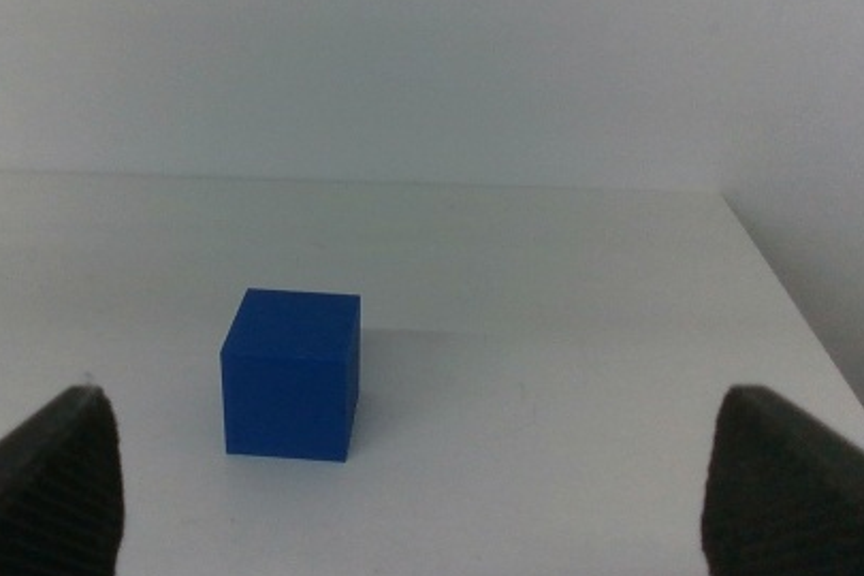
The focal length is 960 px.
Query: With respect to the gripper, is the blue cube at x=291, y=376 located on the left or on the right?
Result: left
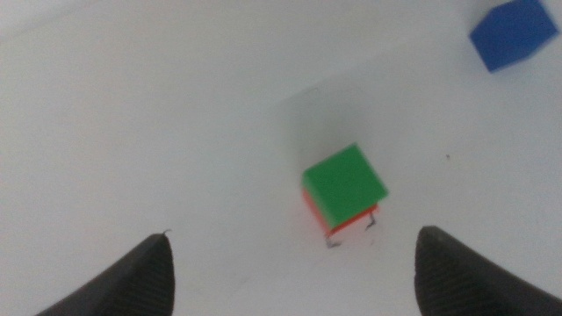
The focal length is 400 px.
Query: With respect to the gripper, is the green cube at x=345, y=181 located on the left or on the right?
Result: right
